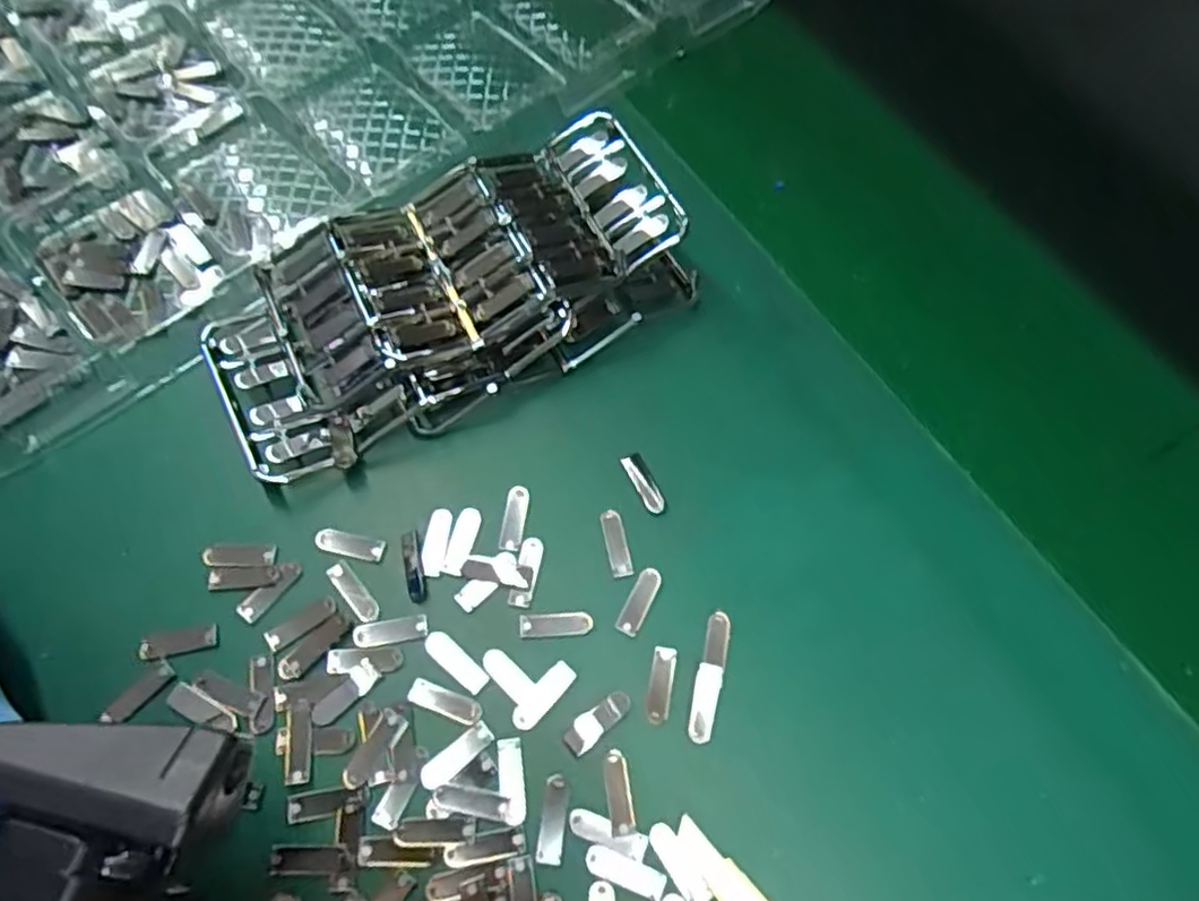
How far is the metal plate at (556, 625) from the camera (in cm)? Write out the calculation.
Endpoints: (519, 628), (594, 623)
Actual size ≈ 2.9 cm
Size in pixels = sqrt((594 - 519)^2 + (628 - 623)^2) = 75 px
Focal length ≈ 750 px
Depth = focal length * actual size / size in pixels = 750 * 2.9 / 75 = 29.0 cm
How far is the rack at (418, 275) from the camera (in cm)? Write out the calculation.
Endpoints: (221, 402), (684, 208)
Actual size ≈ 22.9 cm
Size in pixels = sqrt((684 - 221)^2 + (402 - 208)^2) = 502 px
Depth = focal length * actual size / size in pixels = 750 * 22.9 / 502 = 34.2 cm
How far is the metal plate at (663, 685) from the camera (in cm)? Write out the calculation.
Endpoints: (666, 646), (654, 724)
Actual size ≈ 3.0 cm
Size in pixels = sqrt((666 - 654)^2 + (724 - 646)^2) = 79 px
Depth = focal length * actual size / size in pixels = 750 * 3.0 / 79 = 28.5 cm
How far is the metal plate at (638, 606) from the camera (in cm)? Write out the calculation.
Endpoints: (656, 569), (624, 634)
Actual size ≈ 2.9 cm
Size in pixels = sqrt((656 - 624)^2 + (634 - 569)^2) = 72 px
Depth = focal length * actual size / size in pixels = 750 * 2.9 / 72 = 30.2 cm
